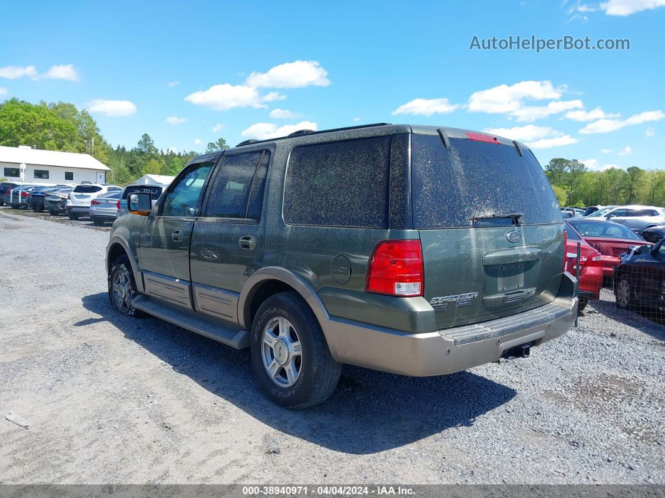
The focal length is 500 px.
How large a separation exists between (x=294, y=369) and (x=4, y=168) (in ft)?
247

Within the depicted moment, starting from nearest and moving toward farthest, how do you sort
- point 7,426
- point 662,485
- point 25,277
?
point 662,485 → point 7,426 → point 25,277

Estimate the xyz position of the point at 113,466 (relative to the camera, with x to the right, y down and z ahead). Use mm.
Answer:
(-1343, 1334, 3033)

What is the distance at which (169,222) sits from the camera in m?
5.24

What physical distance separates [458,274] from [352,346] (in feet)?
2.77

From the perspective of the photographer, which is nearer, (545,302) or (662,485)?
(662,485)

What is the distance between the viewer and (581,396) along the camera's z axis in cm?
425

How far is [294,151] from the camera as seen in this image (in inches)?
159

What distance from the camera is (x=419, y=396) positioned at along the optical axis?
4.21 meters

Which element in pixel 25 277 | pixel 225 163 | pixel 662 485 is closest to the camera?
pixel 662 485

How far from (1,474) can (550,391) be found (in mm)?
4131

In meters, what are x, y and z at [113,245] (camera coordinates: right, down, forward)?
(-2.89, -0.04, 6.54)

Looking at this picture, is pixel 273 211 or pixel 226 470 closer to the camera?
pixel 226 470

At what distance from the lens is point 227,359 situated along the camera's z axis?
16.5ft

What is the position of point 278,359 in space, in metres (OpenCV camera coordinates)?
(-0.43, 0.86, 3.89)

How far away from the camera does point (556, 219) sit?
4199mm

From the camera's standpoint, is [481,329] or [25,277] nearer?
[481,329]

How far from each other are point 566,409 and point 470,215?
188cm

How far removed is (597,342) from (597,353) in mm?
521

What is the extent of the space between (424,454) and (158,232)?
362 cm

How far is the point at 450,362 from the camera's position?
3135 mm

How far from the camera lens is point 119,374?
4.50 meters

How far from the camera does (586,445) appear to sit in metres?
3.42
